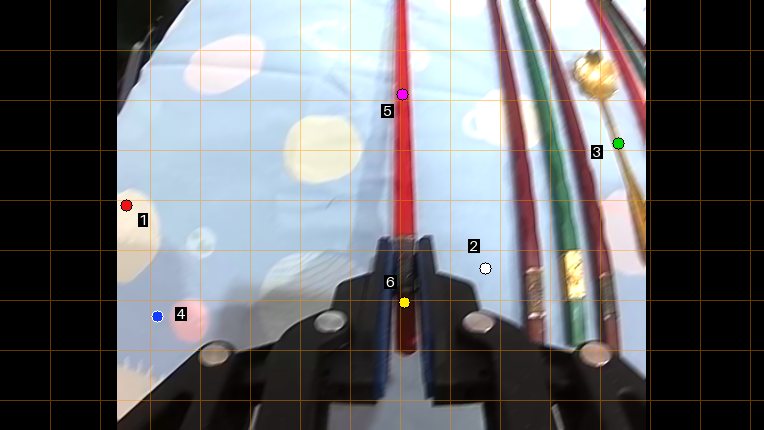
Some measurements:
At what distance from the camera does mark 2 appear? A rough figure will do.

15cm

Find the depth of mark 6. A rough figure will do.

12cm

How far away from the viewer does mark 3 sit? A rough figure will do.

16cm

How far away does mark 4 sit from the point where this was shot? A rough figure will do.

14cm

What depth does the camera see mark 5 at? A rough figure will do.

17cm

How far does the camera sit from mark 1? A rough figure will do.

16cm

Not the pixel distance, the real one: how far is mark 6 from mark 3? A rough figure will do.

13cm

